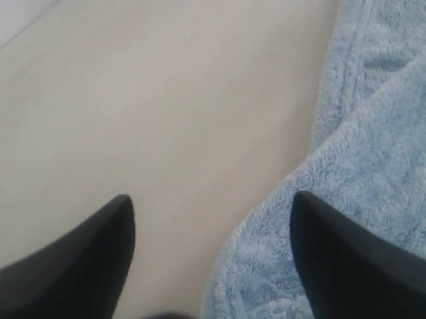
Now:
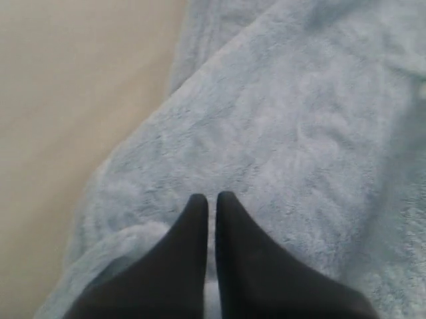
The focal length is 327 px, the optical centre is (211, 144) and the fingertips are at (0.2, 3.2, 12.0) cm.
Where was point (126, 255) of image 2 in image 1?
out of view
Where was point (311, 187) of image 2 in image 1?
out of view
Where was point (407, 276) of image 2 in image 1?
out of view
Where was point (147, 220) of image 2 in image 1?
[288, 294]
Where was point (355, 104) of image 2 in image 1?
out of view
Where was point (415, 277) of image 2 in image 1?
out of view
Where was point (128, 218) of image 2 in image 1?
[266, 289]
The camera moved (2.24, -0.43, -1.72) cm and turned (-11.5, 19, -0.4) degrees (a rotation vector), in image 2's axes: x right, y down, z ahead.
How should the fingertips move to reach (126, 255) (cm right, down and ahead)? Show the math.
Match in image 1: out of view, so can't triangulate
Depth by eye: about 19.8 cm
Right of the camera = (x - centre x) * depth / focal length = (126 - 211) * 19.8 / 327 = -5.1 cm
Down from the camera = (y - centre y) * depth / focal length = (255 - 144) * 19.8 / 327 = 6.7 cm
Offset = (right, down, depth) - fingertips = (-5.1, 6.7, 19.8) - (0.2, 3.2, 12.0) = (-5.3, 3.5, 7.8) cm
Between the fingers? no
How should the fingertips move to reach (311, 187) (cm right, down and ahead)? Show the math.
Match in image 1: out of view, so can't triangulate
Depth by eye: about 23.8 cm
Right of the camera = (x - centre x) * depth / focal length = (311 - 211) * 23.8 / 327 = 7.3 cm
Down from the camera = (y - centre y) * depth / focal length = (187 - 144) * 23.8 / 327 = 3.1 cm
Offset = (right, down, depth) - fingertips = (7.3, 3.1, 23.8) - (0.2, 3.2, 12.0) = (7.1, -0.1, 11.8) cm
Between the fingers? no
